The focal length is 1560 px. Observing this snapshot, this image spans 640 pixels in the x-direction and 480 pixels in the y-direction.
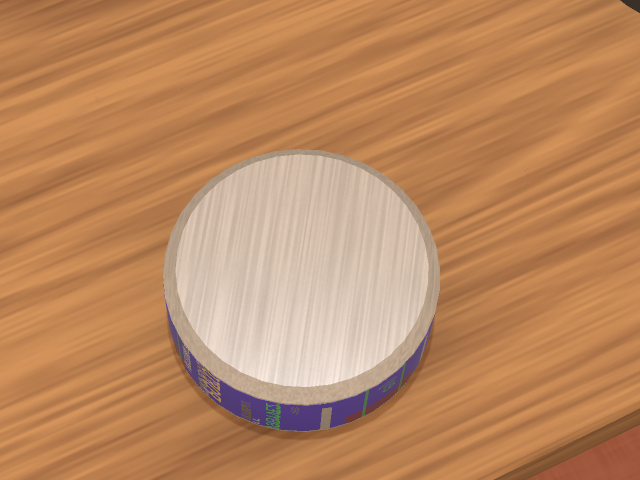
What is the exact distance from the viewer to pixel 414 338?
0.469m

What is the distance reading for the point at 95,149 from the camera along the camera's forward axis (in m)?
0.529

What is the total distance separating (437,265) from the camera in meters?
0.480

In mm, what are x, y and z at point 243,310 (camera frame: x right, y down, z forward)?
(-23, 21, 469)

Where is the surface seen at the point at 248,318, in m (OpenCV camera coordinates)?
(-0.021, 0.023, 0.468)

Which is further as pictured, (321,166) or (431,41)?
(431,41)

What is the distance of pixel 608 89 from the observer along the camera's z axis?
545mm

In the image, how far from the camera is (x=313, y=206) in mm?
484

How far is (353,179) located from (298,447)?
0.280 ft

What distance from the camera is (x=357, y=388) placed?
0.463 m

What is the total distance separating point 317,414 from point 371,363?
2.4cm

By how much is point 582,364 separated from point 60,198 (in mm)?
180

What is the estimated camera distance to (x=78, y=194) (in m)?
0.522

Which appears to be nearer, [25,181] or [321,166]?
[321,166]

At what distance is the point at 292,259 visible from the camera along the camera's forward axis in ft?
1.562

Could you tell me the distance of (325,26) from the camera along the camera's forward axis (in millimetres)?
552

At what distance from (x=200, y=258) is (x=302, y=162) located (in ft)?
0.149

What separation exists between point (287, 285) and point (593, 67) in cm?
15.0

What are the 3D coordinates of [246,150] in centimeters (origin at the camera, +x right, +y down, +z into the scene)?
(-2.5, -3.0, 53.1)

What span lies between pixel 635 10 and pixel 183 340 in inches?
8.28
